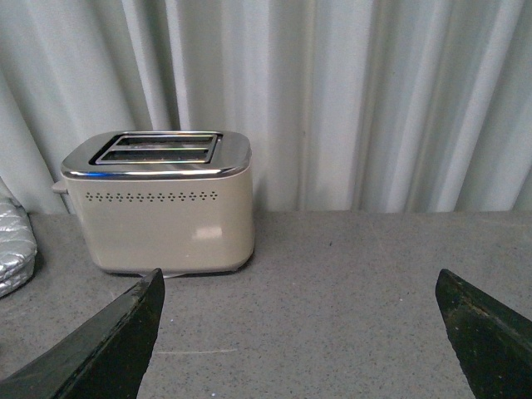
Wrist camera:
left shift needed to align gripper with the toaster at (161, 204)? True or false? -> true
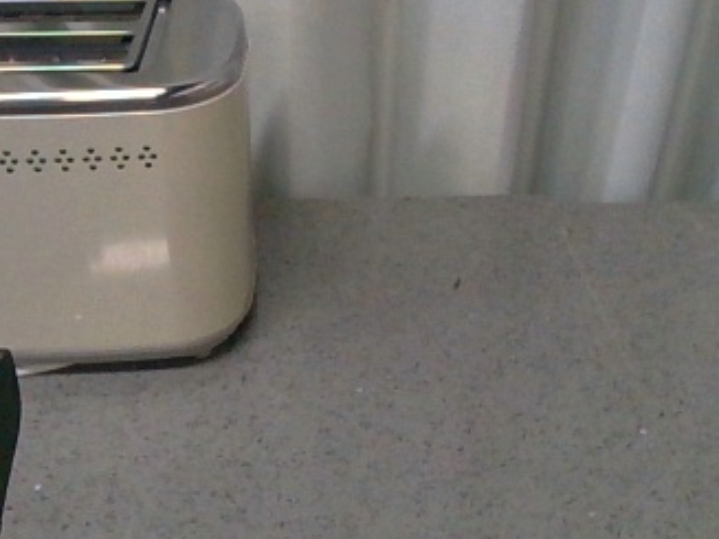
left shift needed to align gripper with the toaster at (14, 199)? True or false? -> true
